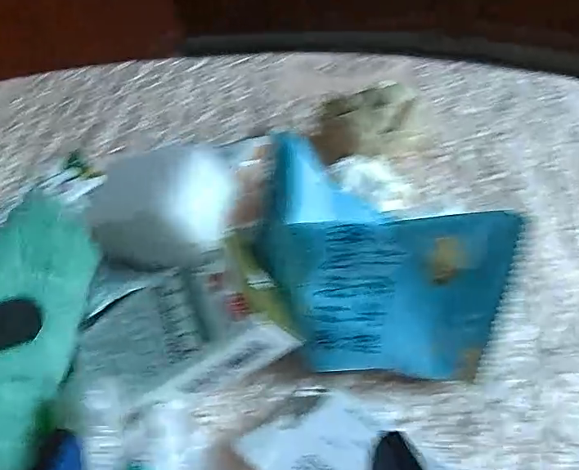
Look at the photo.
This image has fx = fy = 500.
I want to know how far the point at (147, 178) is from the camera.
approximately 7.6 inches
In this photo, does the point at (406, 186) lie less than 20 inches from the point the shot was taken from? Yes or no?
yes
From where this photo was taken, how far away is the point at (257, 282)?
approximately 7.3 inches
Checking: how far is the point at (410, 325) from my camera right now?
approximately 6.9 inches
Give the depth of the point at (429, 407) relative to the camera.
approximately 7.5 inches
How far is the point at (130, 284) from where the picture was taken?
approximately 7.6 inches
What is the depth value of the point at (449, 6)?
approximately 46.0 inches
